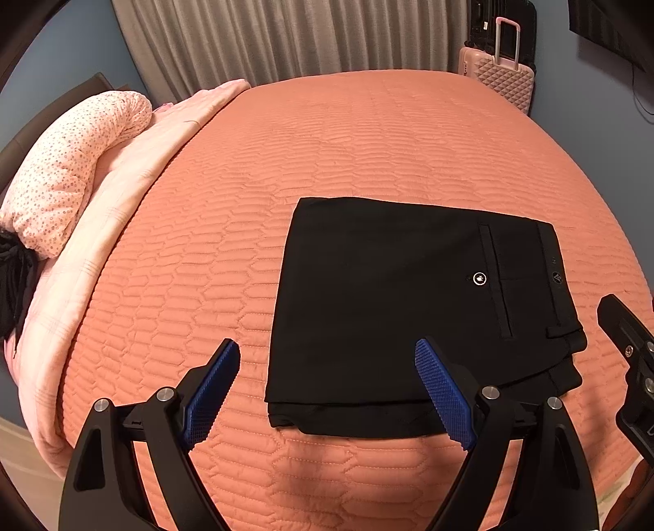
**Question:** Which object has the greater depth, the spot at pixel x=322, y=119 or the spot at pixel x=412, y=129?
**Answer:** the spot at pixel x=322, y=119

**Question:** The pale pink blanket near x=135, y=171 and the spot at pixel x=255, y=312: which of them is farther from the lens?
**Answer:** the pale pink blanket near x=135, y=171

**Question:** Compute the depth of the spot at pixel x=352, y=217 in camera coordinates. Use m. Roughly is fine.
**Answer:** about 0.30 m

**Question:** Range to the spot at pixel x=172, y=208? Use m. Roughly is fine.
**Answer:** about 0.42 m

**Question:** How far is it from the pale pink blanket near x=135, y=171 over to the spot at pixel x=255, y=312? Use m. Roughly is fine.
**Answer:** about 0.58 m

